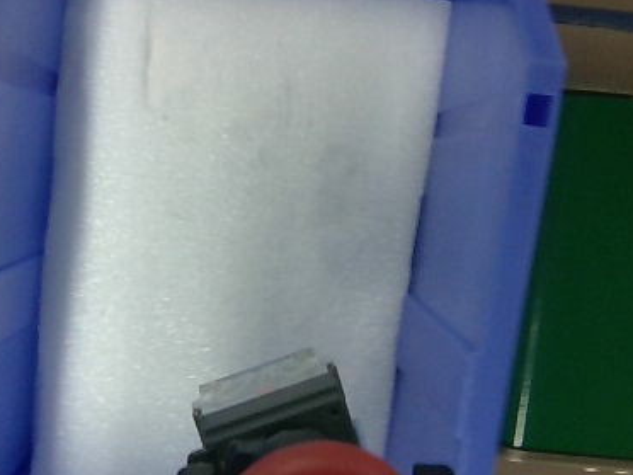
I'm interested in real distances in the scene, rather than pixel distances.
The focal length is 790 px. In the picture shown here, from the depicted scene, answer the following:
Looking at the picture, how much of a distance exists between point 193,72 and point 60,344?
136 millimetres

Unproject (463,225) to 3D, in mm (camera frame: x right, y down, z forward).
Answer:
(54, -4, 299)

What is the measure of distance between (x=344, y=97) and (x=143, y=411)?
168 millimetres

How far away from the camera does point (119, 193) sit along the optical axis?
0.344m

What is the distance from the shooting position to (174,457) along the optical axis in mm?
359

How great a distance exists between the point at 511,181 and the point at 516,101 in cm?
2.7

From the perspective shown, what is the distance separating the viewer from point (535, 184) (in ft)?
0.856

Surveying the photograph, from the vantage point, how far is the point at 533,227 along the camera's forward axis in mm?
263

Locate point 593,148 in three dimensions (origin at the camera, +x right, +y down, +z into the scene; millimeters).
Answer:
(117, -38, 346)

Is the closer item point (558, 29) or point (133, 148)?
point (133, 148)

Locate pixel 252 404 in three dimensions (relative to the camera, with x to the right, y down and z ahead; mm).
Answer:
(-16, 43, 202)

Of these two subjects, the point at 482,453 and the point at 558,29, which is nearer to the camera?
the point at 482,453

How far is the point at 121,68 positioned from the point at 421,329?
0.170m

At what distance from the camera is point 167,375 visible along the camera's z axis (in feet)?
1.164

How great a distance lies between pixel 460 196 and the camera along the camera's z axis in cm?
30.8

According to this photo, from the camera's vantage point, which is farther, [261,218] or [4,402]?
[261,218]

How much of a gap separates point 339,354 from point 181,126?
0.124m

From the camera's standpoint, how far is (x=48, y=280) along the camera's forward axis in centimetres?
34.5

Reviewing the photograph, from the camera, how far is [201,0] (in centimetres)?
34.0

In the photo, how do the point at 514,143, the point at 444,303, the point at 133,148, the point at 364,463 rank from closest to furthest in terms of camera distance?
the point at 364,463, the point at 514,143, the point at 444,303, the point at 133,148

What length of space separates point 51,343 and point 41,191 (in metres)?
0.069

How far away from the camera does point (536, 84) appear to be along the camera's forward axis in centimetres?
25.7

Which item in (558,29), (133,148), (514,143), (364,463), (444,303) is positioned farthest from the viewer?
(558,29)
